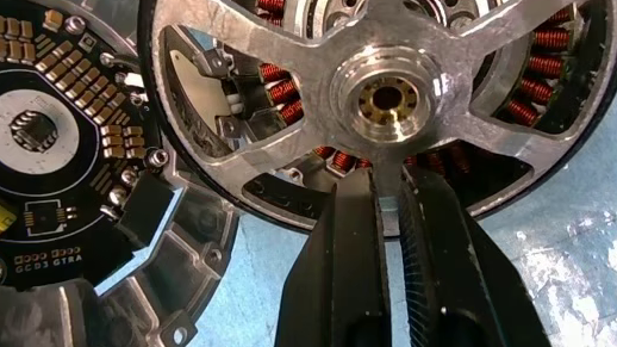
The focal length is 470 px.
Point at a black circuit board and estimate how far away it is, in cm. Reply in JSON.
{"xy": [49, 150], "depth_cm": 8.7}
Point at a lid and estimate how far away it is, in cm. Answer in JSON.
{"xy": [72, 186], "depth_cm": 8.9}
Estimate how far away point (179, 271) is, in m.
0.10
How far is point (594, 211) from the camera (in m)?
0.14
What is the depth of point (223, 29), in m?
0.09
